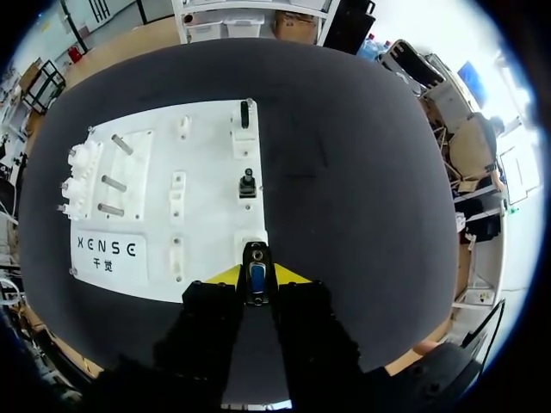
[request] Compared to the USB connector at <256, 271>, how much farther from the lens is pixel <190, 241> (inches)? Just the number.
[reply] 3.2
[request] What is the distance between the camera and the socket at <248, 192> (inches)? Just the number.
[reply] 6.8
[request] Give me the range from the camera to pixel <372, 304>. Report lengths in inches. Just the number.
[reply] 7.5
